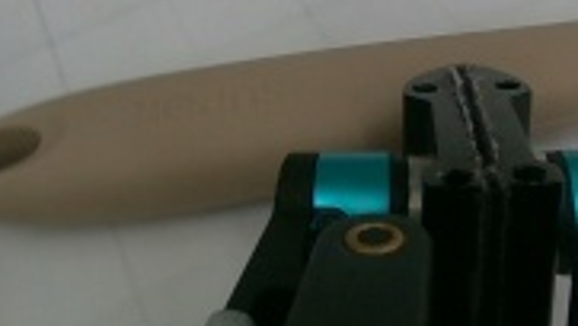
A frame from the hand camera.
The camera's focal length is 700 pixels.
13 centimeters — is the spot at (263, 286) closer than that to the camera?
a: No
b: Yes
b: Yes
I want to know how far the spot at (250, 43) is from the camera.
a: 13.6 centimeters
b: 7.8 centimeters
a: 13.6 centimeters
Need the farther of the spot at (14, 97) and the spot at (138, 263) from the camera.
a: the spot at (138, 263)
b: the spot at (14, 97)
b: the spot at (14, 97)
